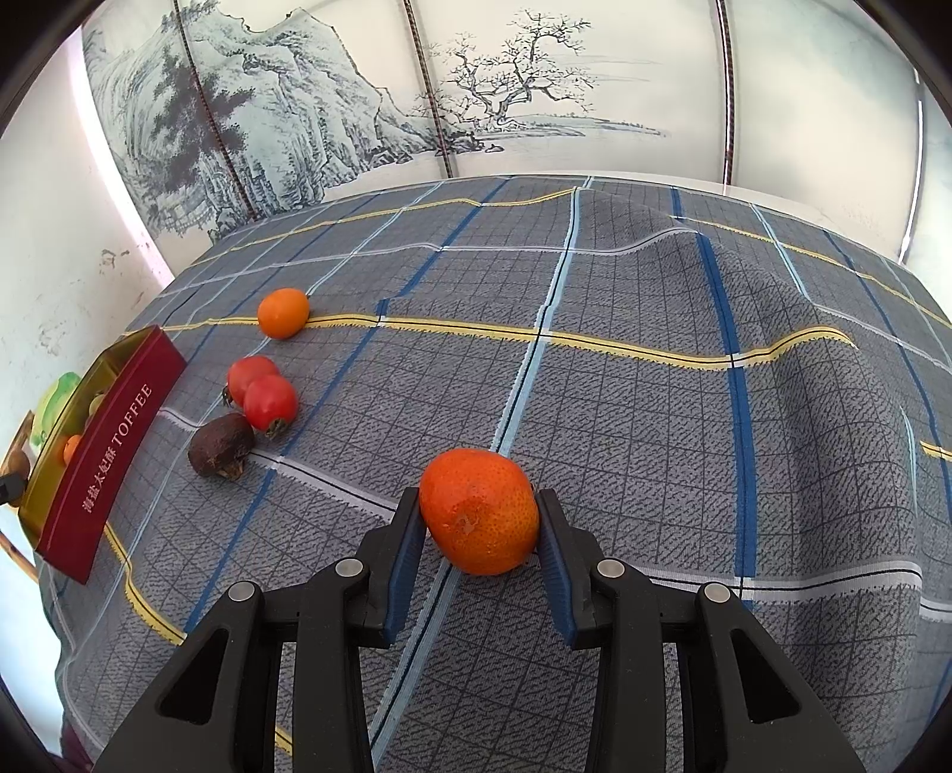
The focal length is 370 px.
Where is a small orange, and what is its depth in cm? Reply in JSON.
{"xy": [477, 505], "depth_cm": 9.4}
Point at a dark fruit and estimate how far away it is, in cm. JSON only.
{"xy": [219, 446], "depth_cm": 14.6}
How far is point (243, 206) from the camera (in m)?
0.654
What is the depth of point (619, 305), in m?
0.196
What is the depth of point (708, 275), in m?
0.175
